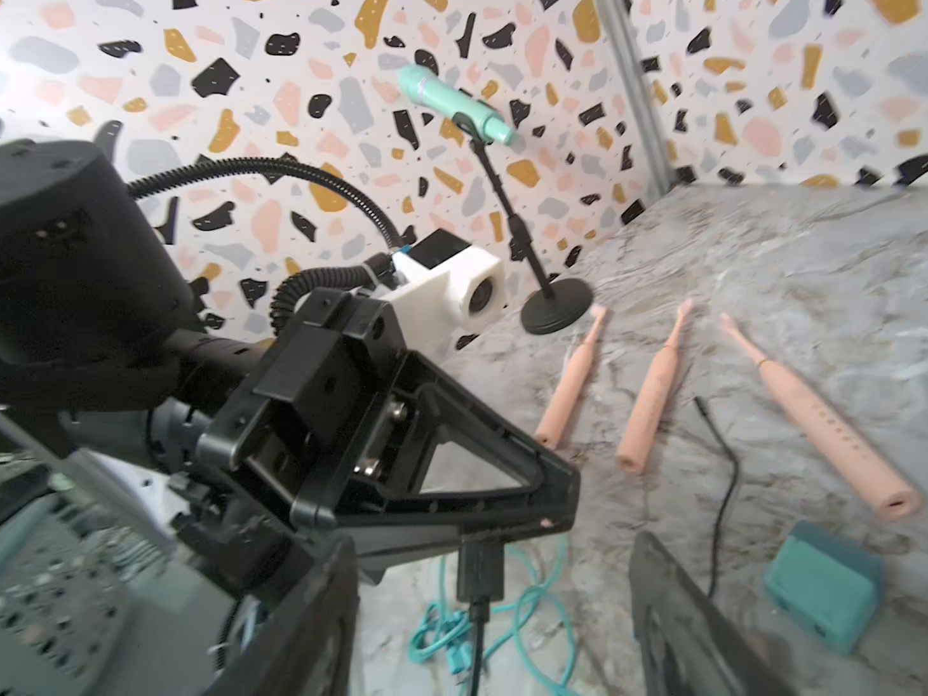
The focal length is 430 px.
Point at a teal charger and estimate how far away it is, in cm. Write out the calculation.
Position in the image: (823, 578)
Opposite edges: (800, 626), (851, 541)
Apparent size = √((851 − 800)² + (626 − 541)²) = 99 px
Actual size ≈ 5.1 cm
Distance = focal length × actual size ÷ apparent size = 430 × 5.1 ÷ 99 = 22.2 cm
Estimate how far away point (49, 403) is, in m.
0.146
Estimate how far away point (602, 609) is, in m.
0.291
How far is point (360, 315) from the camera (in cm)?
14.4
